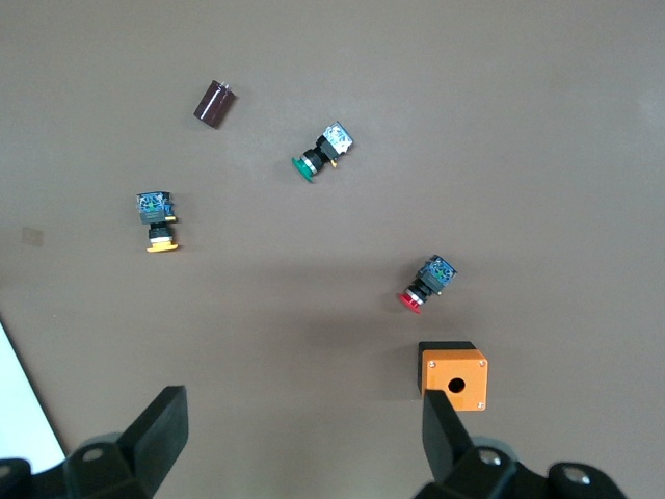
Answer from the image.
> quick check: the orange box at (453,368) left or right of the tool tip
Right
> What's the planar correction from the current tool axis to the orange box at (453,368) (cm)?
16.5 cm right, 12.9 cm down
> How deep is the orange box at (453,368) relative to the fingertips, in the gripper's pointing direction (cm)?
33.3 cm
